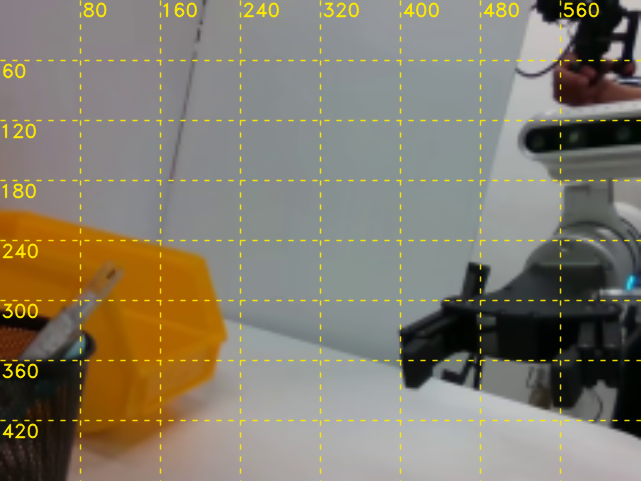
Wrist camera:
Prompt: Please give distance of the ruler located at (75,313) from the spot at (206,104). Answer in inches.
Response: around 24.5 inches

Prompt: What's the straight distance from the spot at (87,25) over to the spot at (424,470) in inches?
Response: around 19.9 inches

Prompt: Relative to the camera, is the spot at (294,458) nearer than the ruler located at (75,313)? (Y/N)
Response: N

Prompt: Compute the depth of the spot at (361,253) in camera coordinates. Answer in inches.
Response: around 33.8 inches

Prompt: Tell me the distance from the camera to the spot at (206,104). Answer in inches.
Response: around 34.9 inches

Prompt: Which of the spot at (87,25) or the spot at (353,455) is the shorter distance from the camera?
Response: the spot at (353,455)

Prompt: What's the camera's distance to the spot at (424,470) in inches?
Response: around 20.9 inches

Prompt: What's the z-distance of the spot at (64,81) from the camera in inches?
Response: around 25.3 inches

